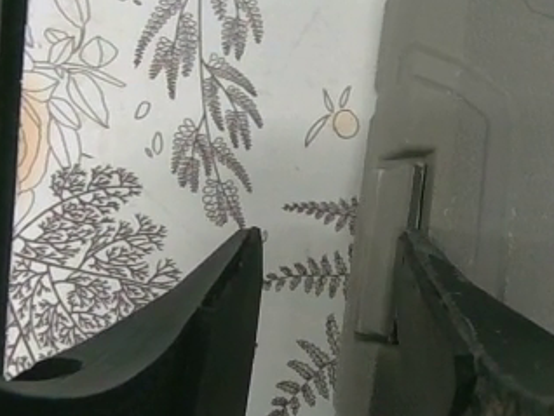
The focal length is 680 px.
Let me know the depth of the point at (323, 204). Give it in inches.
7.7 in

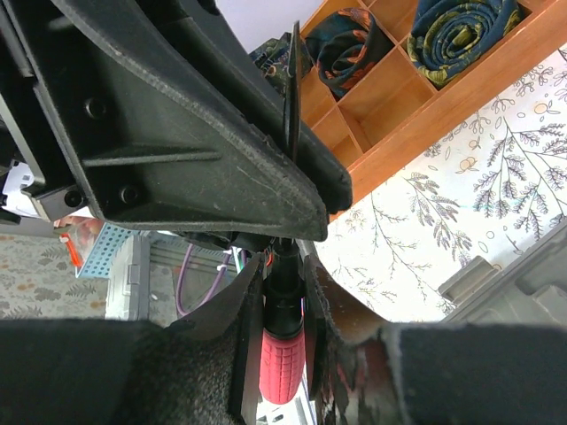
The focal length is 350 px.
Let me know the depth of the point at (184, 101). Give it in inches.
3.5 in

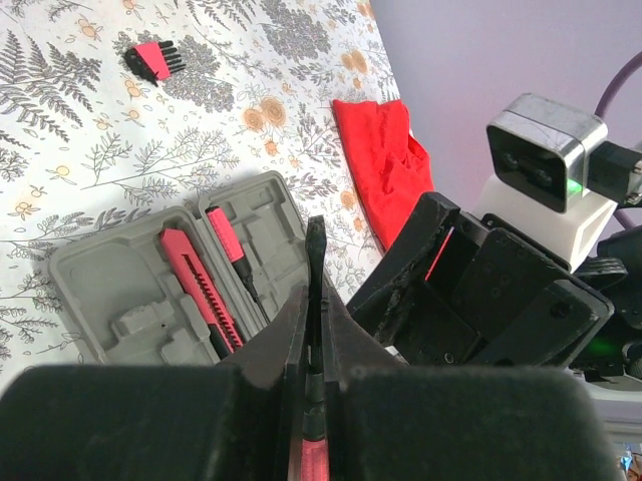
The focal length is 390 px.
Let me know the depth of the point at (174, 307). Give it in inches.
13.2 in

